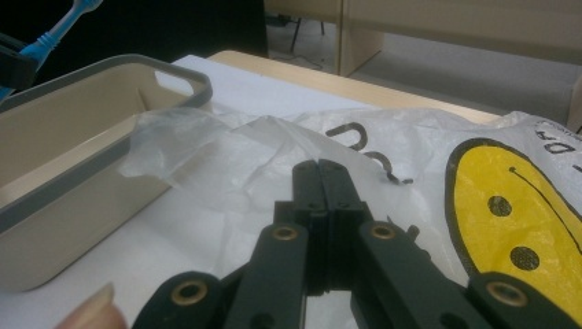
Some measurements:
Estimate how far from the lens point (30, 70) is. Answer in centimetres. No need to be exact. The depth is 19 centimetres.
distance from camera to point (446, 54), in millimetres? It's 2149 millimetres away.
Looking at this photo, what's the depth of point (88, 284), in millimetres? Approximately 256 millimetres.
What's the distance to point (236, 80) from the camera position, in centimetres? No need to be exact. Roughly 53 centimetres from the viewpoint.
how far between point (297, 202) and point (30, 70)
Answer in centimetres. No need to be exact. My estimate is 22 centimetres.
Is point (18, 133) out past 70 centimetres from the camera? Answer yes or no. No
